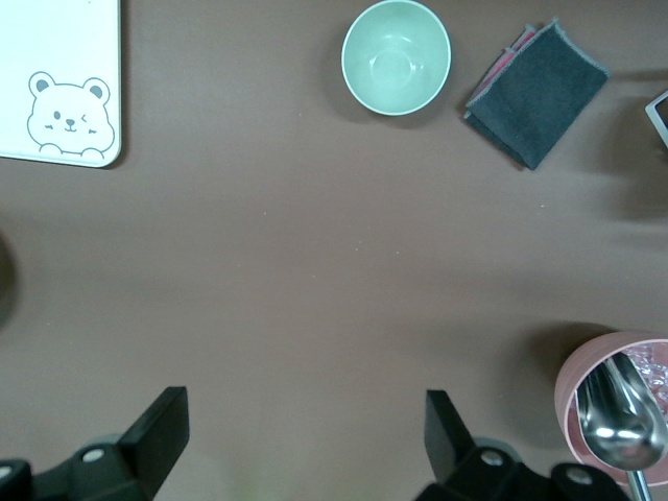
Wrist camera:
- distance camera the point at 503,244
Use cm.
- 53.4 cm
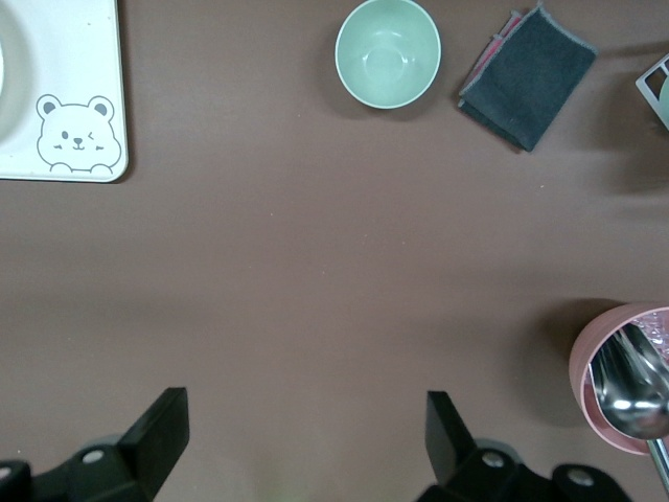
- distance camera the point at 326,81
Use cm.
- 51.6 cm
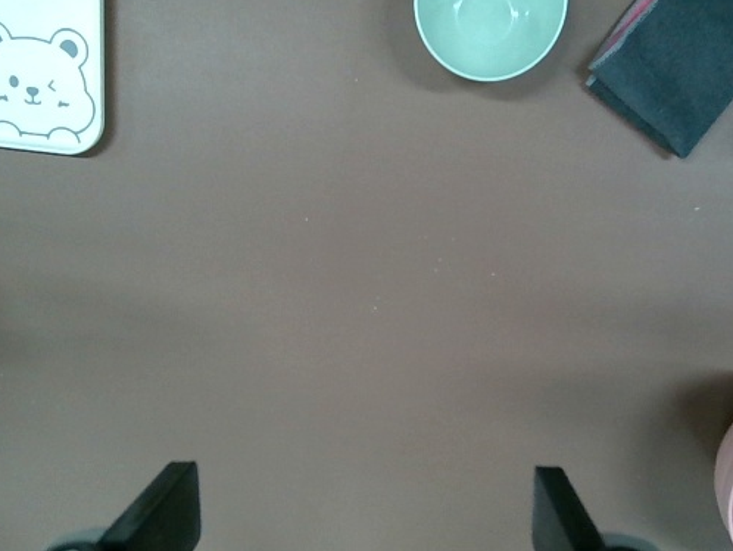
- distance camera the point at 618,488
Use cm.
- 56.8 cm
